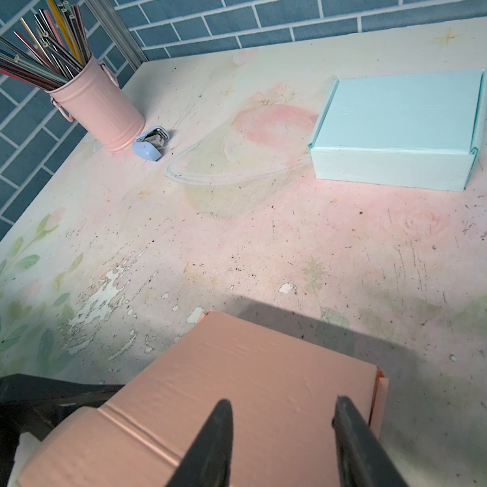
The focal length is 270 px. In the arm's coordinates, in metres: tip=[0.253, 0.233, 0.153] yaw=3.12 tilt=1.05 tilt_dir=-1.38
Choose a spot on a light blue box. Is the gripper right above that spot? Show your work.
Light blue box: at (398, 132)
Spot straight below the gripper: (320, 419)
Error right in the picture ≈ 0.090 m
Error up in the picture ≈ 0.223 m
Picture right, in the arm's axes = (cos(yaw), sin(yaw)) = (cos(3.12), sin(3.12)) = (-1.000, 0.022)
Picture up, in the arm's axes = (-sin(yaw), cos(yaw)) = (-0.022, -1.000)
Move = error right × picture right + error up × picture up = 0.090 × (-1.000, 0.022) + 0.223 × (-0.022, -1.000) = (-0.095, -0.221) m
Goal = tip + move = (0.253, 0.233) + (-0.095, -0.221) = (0.158, 0.012) m
Distance to move = √((-0.095)² + (-0.221)²) = 0.241 m
Lined up (within 0.02 m)? 0.241 ≥ 0.02, so no
